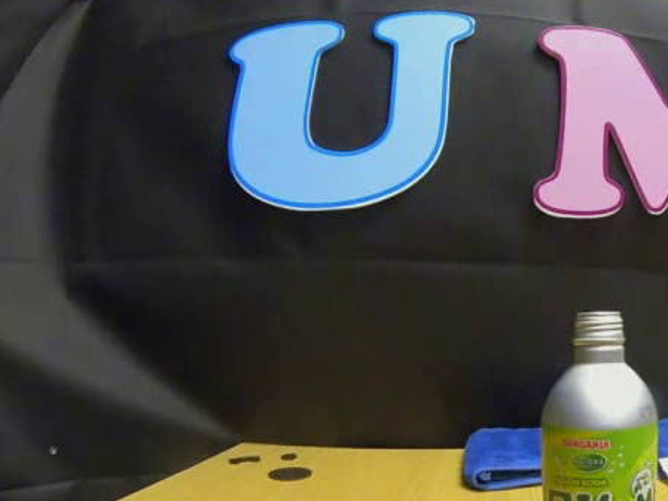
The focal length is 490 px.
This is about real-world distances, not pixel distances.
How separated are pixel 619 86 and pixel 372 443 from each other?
638 millimetres

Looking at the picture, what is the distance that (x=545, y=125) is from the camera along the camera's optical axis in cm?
56.5

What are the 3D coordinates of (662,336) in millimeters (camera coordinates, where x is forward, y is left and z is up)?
(463, -393, -112)

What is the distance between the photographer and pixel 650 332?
47.0 centimetres

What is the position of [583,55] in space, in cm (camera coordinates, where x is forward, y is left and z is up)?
(57.0, -31.7, 33.8)

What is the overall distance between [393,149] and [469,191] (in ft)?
0.374

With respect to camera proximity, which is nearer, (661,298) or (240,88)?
(661,298)

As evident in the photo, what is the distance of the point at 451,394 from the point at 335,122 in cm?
42.0

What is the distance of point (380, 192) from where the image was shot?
57.5cm

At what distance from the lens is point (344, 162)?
600 millimetres

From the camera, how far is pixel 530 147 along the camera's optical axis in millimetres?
565

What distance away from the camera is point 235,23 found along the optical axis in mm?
734

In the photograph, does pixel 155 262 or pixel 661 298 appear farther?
pixel 155 262

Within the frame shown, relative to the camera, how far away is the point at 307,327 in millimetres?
605

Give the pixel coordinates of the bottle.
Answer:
(598,474)

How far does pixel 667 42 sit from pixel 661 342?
532 mm

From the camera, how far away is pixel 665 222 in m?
0.498
